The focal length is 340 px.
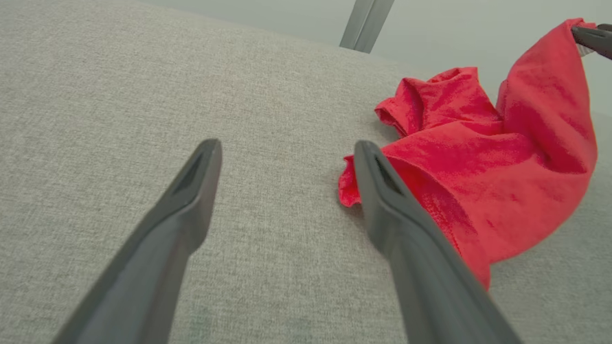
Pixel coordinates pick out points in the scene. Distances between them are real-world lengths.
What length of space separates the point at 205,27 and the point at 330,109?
18.1 centimetres

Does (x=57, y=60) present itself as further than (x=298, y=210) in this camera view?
Yes

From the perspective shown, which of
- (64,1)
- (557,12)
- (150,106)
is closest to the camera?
(150,106)

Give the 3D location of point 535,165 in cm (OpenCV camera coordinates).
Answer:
(13.9, -0.4, 21.5)

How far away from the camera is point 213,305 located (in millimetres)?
162

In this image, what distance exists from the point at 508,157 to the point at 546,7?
0.673 meters

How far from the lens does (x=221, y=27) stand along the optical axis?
364 millimetres

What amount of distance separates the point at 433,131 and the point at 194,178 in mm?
184

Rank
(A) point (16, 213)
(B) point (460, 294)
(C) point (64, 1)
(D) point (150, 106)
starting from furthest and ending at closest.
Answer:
(C) point (64, 1), (D) point (150, 106), (A) point (16, 213), (B) point (460, 294)

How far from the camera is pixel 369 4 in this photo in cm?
66.3

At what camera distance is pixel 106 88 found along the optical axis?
231 mm

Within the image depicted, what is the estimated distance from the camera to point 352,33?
0.707m

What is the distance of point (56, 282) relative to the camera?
5.78 inches

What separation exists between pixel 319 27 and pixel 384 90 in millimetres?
415

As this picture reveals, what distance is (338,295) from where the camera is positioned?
184mm

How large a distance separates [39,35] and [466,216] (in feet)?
1.173

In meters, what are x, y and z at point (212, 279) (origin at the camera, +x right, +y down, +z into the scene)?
(-0.047, 0.053, 0.169)

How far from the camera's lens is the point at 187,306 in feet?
0.521

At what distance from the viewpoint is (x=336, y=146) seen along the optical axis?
0.258m

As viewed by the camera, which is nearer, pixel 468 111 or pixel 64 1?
pixel 468 111

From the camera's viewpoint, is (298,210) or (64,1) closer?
(298,210)

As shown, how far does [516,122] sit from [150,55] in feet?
0.958

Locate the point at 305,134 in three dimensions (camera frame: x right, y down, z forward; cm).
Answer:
(-0.1, -2.9, 25.7)
